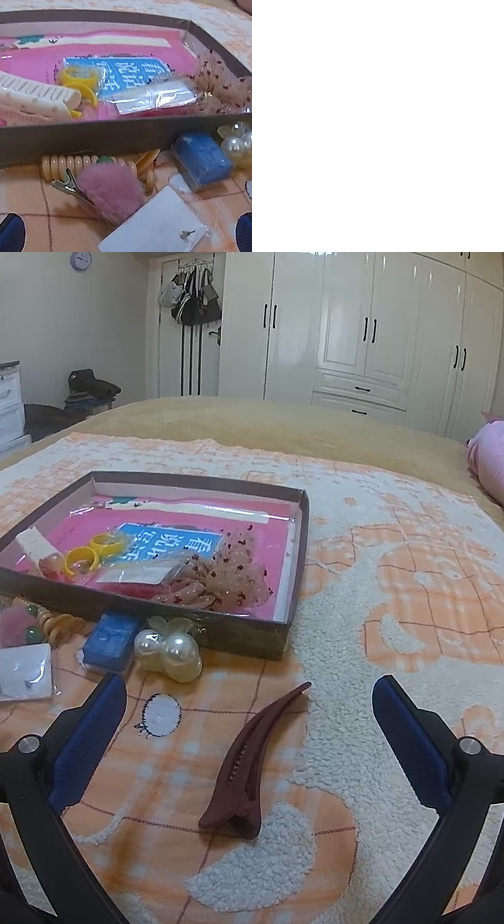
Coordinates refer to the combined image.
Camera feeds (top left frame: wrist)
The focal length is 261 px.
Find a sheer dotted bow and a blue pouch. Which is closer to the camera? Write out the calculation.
Sheer dotted bow: at (227, 86), depth ≈ 24.0 cm
Blue pouch: at (203, 158), depth ≈ 18.2 cm
Comparison: 18.2 < 24.0
Closer to the camera: blue pouch
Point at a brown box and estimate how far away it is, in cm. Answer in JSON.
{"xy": [54, 141], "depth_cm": 16.4}
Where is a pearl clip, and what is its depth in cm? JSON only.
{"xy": [245, 143], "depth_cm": 20.0}
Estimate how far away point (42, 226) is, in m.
0.141
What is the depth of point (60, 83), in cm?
23.3
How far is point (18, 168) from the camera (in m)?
0.167
